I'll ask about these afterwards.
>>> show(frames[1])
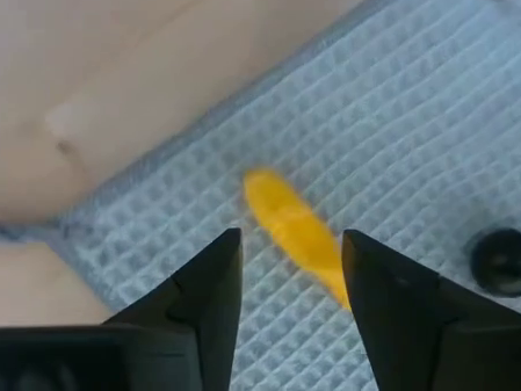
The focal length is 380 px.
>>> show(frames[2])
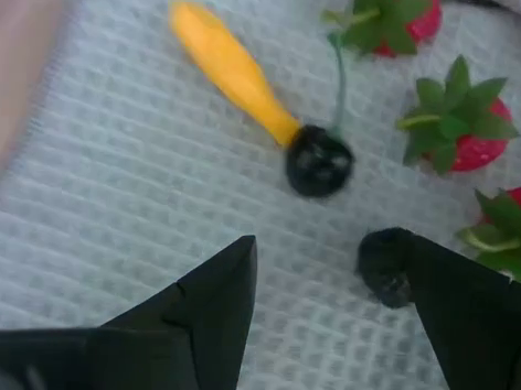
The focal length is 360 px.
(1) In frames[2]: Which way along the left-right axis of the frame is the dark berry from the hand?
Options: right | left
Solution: right
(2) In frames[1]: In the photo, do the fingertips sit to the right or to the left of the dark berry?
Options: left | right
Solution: left
